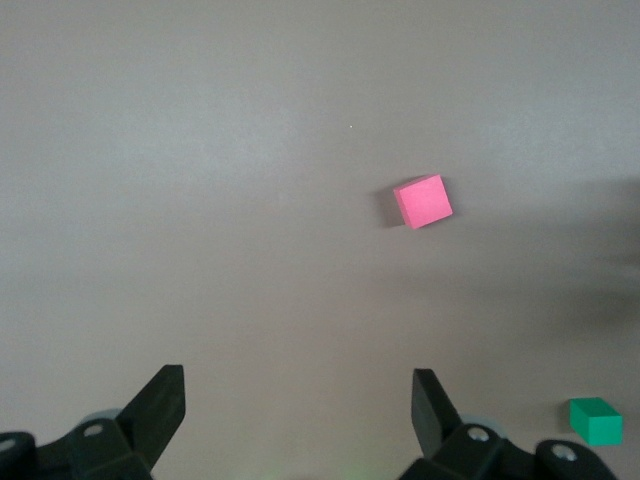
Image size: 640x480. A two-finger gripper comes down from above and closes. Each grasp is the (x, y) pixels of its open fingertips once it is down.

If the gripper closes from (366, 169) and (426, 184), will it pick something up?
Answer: No

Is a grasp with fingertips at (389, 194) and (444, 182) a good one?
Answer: Yes

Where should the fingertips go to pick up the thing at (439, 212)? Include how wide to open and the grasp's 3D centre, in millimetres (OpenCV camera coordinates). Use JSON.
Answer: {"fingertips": [[394, 211], [447, 189]], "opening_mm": 83, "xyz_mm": [142, -64, 566]}

